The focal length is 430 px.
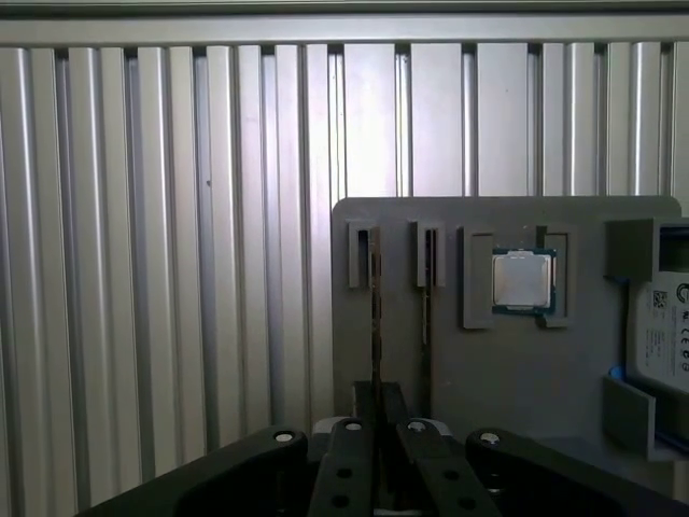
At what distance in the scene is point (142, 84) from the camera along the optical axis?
0.804ft

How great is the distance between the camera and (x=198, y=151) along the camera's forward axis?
0.249 metres

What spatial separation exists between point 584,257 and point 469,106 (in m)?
0.111

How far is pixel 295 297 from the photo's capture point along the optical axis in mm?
253

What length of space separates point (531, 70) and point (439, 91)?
0.057m

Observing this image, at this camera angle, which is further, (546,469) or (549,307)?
(549,307)

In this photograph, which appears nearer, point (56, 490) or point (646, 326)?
point (646, 326)

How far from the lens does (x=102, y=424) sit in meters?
0.255

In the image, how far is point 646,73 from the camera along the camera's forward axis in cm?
25.0

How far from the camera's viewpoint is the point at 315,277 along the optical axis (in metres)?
0.252

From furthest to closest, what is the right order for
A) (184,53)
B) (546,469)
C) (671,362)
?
(184,53) > (671,362) > (546,469)

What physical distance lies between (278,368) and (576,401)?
179 mm

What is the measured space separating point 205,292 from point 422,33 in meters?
0.199

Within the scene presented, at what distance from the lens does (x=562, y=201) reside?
0.245 m

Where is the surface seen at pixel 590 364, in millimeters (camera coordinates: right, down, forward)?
(146, 60, 250)

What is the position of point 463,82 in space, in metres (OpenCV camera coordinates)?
(0.070, -0.107, 0.250)

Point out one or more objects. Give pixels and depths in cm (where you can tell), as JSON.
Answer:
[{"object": "ram", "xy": [376, 324]}, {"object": "hard drive", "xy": [659, 324], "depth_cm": 22.0}, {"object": "processor", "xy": [522, 280], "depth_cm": 23.9}, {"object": "grey fixture plate", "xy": [506, 377], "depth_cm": 25.0}]

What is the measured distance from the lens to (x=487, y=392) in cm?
25.0
